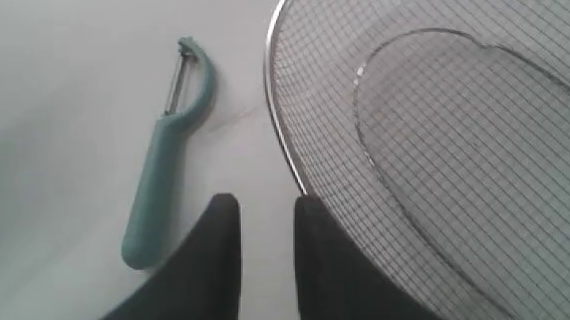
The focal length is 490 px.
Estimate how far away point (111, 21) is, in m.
0.40
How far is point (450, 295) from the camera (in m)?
0.28
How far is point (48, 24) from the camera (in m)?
0.41
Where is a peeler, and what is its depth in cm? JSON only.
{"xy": [144, 242], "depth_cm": 31.2}
